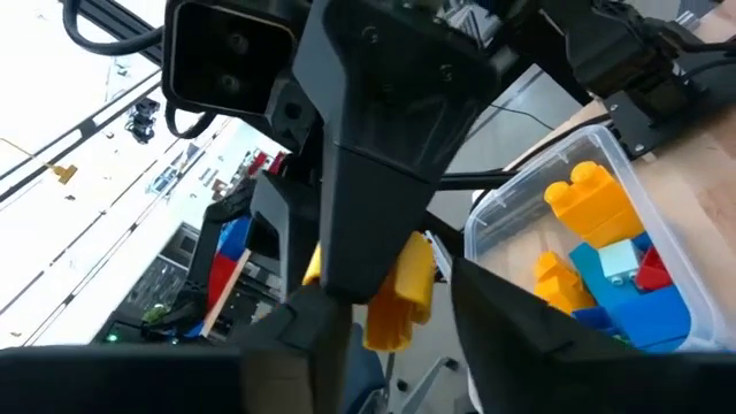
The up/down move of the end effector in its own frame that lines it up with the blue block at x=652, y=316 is 14 centimeters down.
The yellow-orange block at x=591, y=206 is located 35 centimeters from the end effector's fingertips.
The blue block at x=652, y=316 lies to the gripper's right.
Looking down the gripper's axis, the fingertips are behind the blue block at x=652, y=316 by 17 centimeters.
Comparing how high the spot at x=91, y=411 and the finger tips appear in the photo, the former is lower.
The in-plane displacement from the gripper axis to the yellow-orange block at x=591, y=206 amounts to 22 centimeters right and 8 centimeters down.
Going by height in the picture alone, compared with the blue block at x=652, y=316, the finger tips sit higher.
